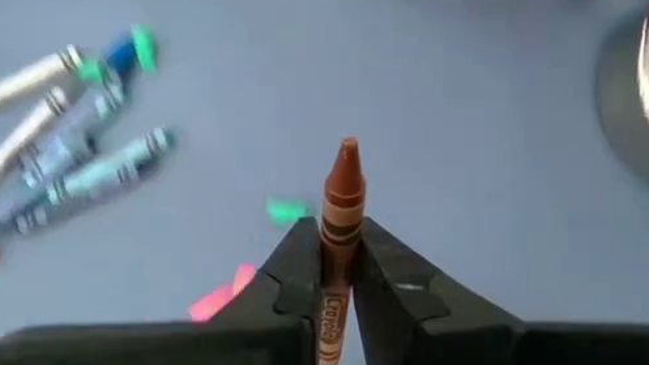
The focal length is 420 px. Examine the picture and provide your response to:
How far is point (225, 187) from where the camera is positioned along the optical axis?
23.8cm

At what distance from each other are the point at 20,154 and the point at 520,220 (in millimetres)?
290

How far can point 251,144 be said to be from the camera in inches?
9.51

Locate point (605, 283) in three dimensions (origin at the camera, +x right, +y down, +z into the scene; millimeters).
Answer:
(140, 51, 223)

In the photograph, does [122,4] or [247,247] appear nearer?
[247,247]

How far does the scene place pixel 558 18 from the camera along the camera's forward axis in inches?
9.71

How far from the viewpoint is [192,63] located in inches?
9.87

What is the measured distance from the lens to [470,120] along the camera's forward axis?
0.239 m

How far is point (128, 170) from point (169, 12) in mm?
103

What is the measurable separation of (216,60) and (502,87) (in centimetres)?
16.5

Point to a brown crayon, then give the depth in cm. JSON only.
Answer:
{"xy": [336, 219], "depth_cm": 8.7}

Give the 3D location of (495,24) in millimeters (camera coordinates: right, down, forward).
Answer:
(98, -91, 248)

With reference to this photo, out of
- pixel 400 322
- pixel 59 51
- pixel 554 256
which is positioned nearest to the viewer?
pixel 400 322

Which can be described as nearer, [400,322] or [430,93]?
[400,322]

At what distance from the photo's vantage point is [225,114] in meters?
0.245

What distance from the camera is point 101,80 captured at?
0.804 ft

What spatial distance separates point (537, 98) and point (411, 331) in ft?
0.708

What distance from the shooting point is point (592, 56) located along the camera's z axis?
24.2 centimetres
